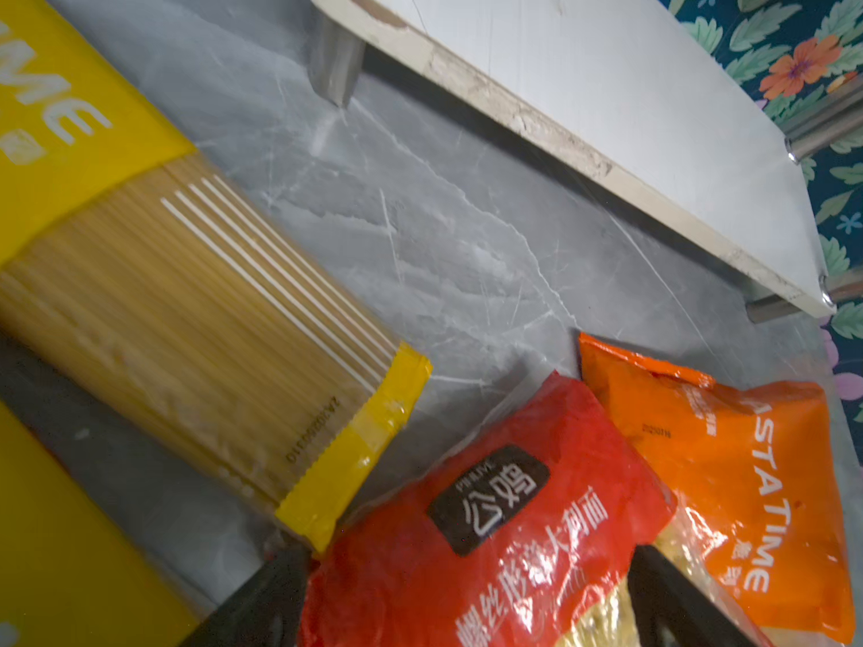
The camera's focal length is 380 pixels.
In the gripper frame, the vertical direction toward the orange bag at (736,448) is down.
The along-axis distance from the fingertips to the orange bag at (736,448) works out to 11.8 cm.
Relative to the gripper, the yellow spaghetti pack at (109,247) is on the left.
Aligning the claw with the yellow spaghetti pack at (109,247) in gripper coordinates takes 12.1 cm to the left and 5.8 cm up.
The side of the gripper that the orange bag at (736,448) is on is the right.
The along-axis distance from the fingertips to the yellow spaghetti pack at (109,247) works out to 6.5 cm.
